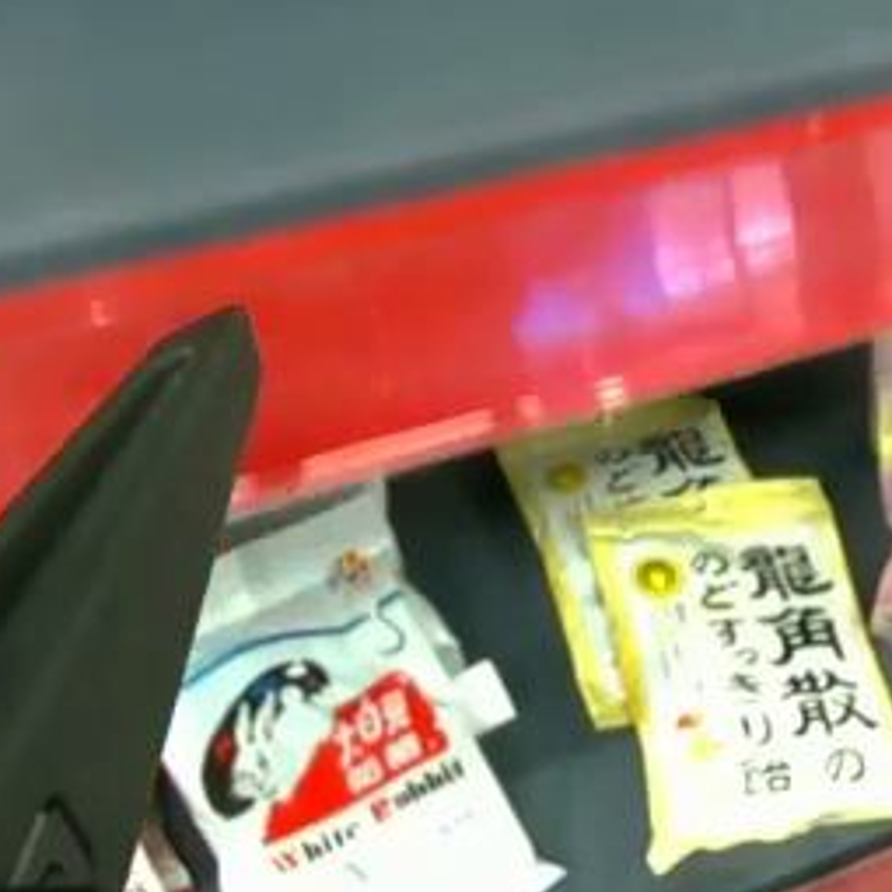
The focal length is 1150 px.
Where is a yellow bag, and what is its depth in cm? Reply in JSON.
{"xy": [774, 746], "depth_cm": 52.3}
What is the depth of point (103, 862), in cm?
8.9
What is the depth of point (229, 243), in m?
0.168
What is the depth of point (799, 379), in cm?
69.1
